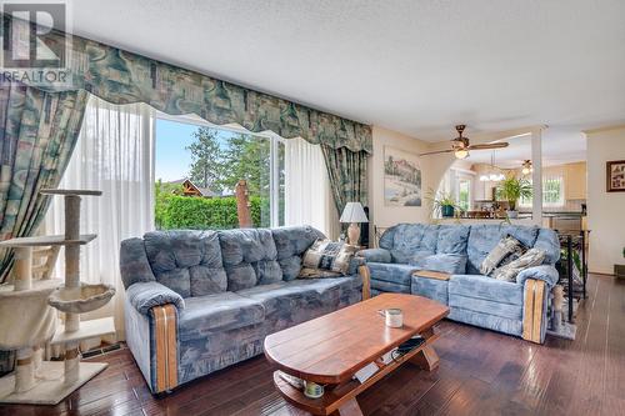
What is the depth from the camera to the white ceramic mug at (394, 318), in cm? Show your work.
Edges: (383, 315), (403, 315)
Actual span across the line of sight: about 12.0 cm
Apparent span = 403 - 383 = 20 px
Focal length: about 320 px
Distance from the camera = focal length * actual span / apparent span = 320 * 12.0 / 20 = 192.0 cm
